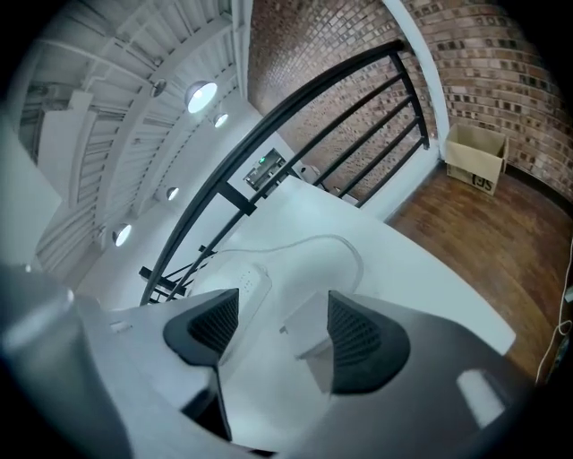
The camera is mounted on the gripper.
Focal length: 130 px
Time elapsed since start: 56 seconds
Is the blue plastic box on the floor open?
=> The box on the floor is open, but it is brown cardboard rather than blue plastic.
What's the distance to point (271, 322) from the camera position? [inches] Reply in plain English.
=> 6.8 inches.
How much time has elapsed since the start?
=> 56 seconds have elapsed since the start.
Guess how far the strip at (243, 288) is from the lens. [inches] Reply in plain English.
=> 10.0 inches.
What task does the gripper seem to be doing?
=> Handling a small white block-shaped object
Does the camera see point (194, 143) from a shorter distance than point (253, 244)?
=> No.
How much distance separates the camera from the spot at (309, 345)? [inches] Reply in plain English.
=> Around 4.7 inches.
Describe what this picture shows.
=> A gripper with two dark ribbed fingers is over a white table holding a white block-shaped object and what looks like a power strip with a cord, with a black railing, a brick wall and a cardboard box on a wood-look floor beyond.
